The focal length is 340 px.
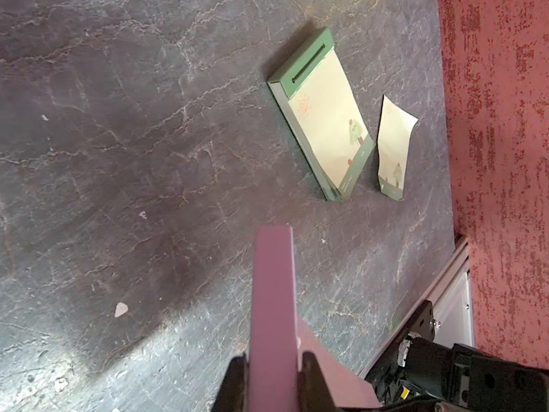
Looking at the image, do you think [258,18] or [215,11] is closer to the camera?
[215,11]

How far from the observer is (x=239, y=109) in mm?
284

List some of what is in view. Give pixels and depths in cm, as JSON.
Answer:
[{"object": "loose pale green page", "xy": [394, 146], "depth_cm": 47.5}]

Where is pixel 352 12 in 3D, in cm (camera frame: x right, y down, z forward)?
(9.1, -21.4, 38.7)

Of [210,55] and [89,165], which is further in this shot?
[210,55]

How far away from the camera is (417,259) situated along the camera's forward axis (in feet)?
1.833

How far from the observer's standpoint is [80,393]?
218mm

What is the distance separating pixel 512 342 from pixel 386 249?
46.7 cm

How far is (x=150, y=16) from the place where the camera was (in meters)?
0.224

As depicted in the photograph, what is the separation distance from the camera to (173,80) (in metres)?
0.241

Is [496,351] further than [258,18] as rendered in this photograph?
Yes

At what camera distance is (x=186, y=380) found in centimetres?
27.2

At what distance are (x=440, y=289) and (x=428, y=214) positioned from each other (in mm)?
140

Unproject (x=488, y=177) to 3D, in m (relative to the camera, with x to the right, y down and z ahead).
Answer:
(0.409, -0.054, 0.653)

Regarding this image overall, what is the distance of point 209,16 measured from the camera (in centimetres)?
25.7

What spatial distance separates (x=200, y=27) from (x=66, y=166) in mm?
135

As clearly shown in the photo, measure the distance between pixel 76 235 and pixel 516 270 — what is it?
761 mm

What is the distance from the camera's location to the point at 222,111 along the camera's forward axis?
0.896 feet
